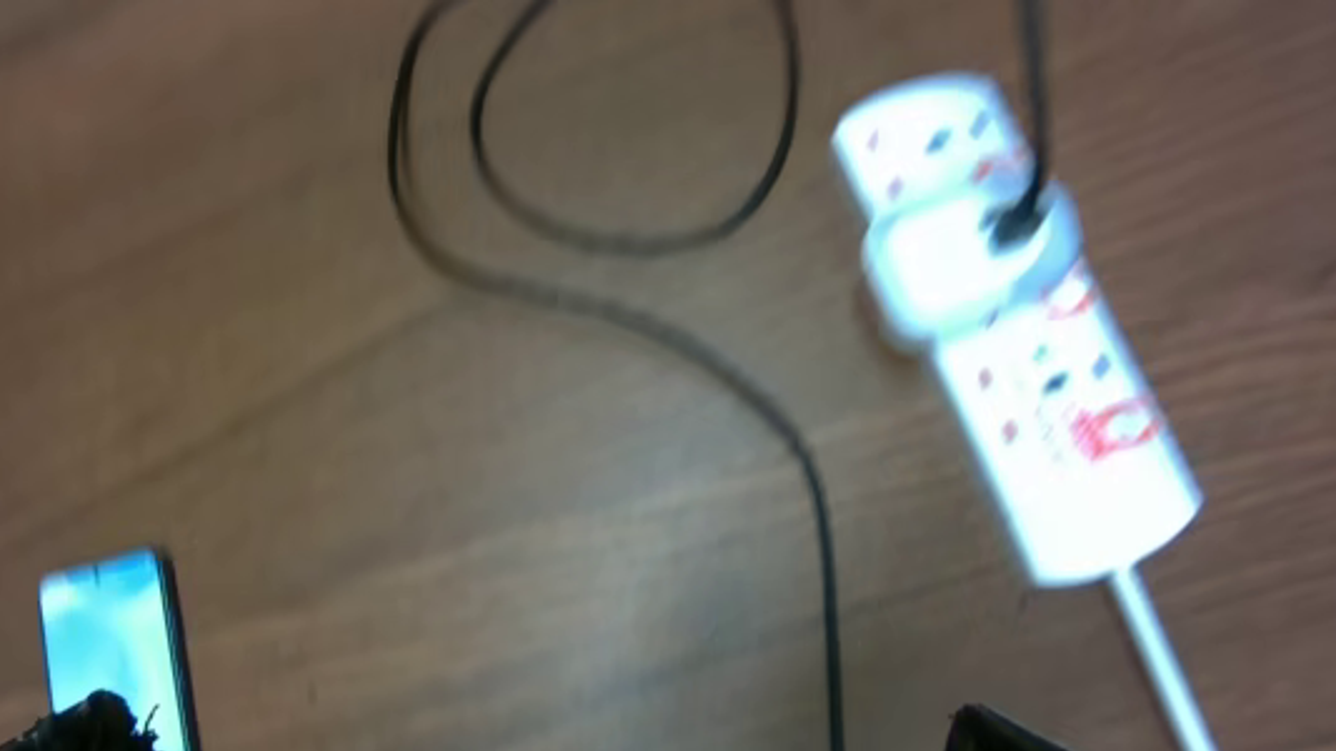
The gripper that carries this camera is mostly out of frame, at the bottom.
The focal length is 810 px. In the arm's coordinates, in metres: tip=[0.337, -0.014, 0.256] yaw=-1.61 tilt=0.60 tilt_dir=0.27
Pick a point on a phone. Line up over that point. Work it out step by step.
Phone: at (111, 604)
Going straight down, the gripper lands at: (676, 613)
Offset right in the picture ≈ -0.284 m
Offset up in the picture ≈ -0.003 m
Picture right, in the arm's axes = (cos(yaw), sin(yaw)) = (cos(-1.61), sin(-1.61)) = (-0.039, -0.999)
Picture up, in the arm's axes = (-sin(yaw), cos(yaw)) = (0.999, -0.039)
Move = offset right * picture right + offset up * picture up = -0.284 * (-0.039, -0.999) + (-0.003) * (0.999, -0.039) = (0.008, 0.284) m
Target = tip + move = (0.337, -0.014) + (0.008, 0.284) = (0.345, 0.270) m
Length of the move = sqrt(0.008^2 + 0.284^2) = 0.284 m
Lined up before moving (within 0.02 m)? 0.284 >= 0.02, so no
